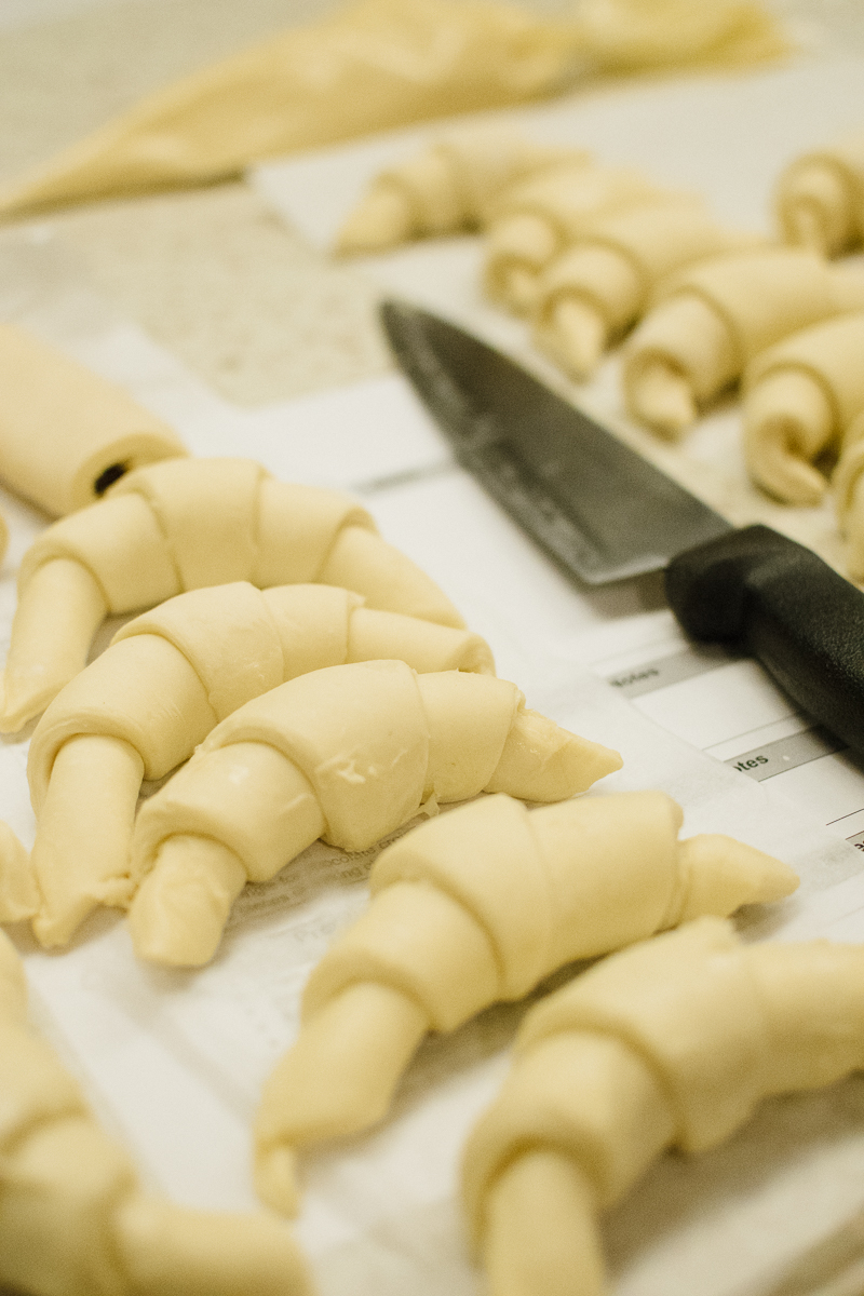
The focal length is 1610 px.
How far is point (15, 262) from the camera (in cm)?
61.8
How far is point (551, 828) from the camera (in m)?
0.357
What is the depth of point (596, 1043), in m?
0.328
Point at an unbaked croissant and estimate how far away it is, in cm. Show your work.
Pixel: (482, 940)
Edges: (257, 1122), (680, 815)
Size in the image = √((680 − 257)² + (1122 − 815)²) = 523 px
Real size ≈ 11.3 cm
Distance from the camera = focal length × real size / size in the image = 1610 × 11.3 / 523 = 34.8 cm
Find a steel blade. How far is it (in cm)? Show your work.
Pixel: (547, 456)
Edges: (381, 316), (671, 557)
Size in the image = √((671 − 381)² + (557 − 316)²) = 377 px
Real size ≈ 11.7 cm
Distance from the camera = focal length × real size / size in the image = 1610 × 11.7 / 377 = 50.0 cm
